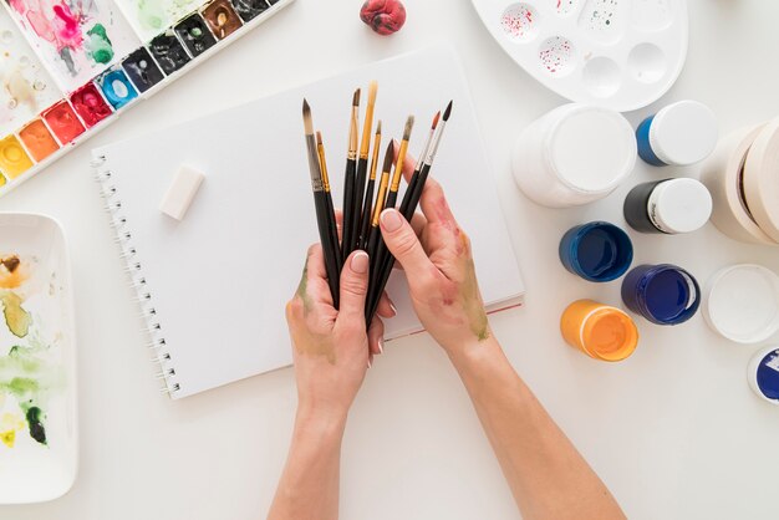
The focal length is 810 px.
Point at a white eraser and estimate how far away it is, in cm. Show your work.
Location: (181, 192)
Edge pixels: (168, 215), (194, 169)
Span in the image = √((194 - 168)² + (215 - 169)²) = 53 px
Real span ≈ 4.3 cm
Distance = focal length × real span / span in the image = 810 × 4.3 / 53 = 65.7 cm
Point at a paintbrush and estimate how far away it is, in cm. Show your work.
Location: (408, 218)
Edge pixels: (366, 322), (451, 101)
Span in the image = √((451 - 366)² + (322 - 101)²) = 237 px
Real span ≈ 17.9 cm
Distance = focal length × real span / span in the image = 810 × 17.9 / 237 = 61.2 cm
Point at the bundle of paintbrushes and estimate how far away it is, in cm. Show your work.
Location: (365, 194)
Edge pixels: (337, 306), (375, 82)
Span in the image = √((375 - 337)² + (306 - 82)²) = 227 px
Real span ≈ 16.8 cm
Distance = focal length × real span / span in the image = 810 × 16.8 / 227 = 59.9 cm
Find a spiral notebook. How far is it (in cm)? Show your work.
Location: (273, 215)
Edge pixels: (135, 283), (474, 126)
Span in the image = √((474 - 135)² + (283 - 126)²) = 374 px
Real span ≈ 30.9 cm
Distance = focal length × real span / span in the image = 810 × 30.9 / 374 = 66.9 cm
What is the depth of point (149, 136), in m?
0.658
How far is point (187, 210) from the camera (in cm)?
66.3
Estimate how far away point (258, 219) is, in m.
0.666
